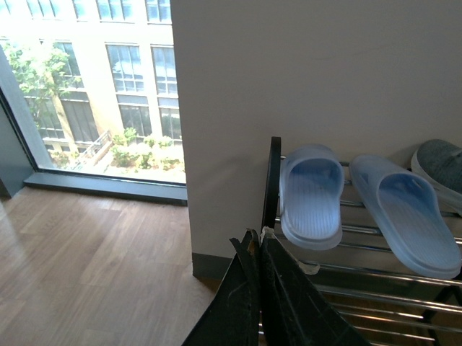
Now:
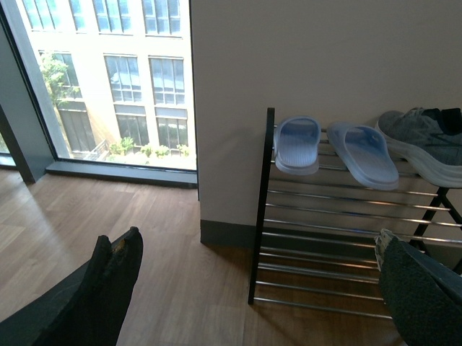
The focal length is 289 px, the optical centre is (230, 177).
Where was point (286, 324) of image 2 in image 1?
hidden
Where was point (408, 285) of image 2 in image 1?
on the gripper
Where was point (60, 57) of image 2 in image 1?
[62, 46]
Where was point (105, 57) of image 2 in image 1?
[107, 45]
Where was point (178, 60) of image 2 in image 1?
hidden
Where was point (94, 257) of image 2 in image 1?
on the gripper
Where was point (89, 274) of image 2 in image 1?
on the gripper
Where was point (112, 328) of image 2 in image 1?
on the gripper
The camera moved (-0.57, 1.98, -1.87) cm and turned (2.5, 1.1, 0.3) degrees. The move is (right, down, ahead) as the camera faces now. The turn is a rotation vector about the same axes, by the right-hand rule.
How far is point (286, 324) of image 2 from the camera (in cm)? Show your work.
Match in image 1: hidden, so can't triangulate
Depth ~ 78.4 cm
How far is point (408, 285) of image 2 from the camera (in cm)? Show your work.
Match in image 1: it moves with the camera, so can't triangulate
Depth ~ 8.2 cm
